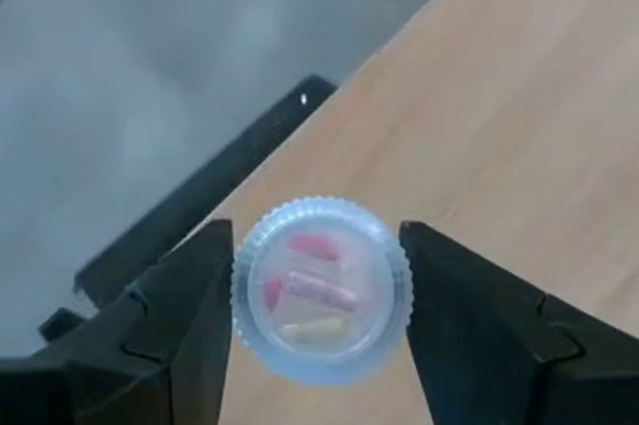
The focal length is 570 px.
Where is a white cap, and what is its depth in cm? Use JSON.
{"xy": [323, 269], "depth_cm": 9.8}
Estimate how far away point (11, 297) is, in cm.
119.8
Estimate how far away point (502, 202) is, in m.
0.239
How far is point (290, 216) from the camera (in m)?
0.099
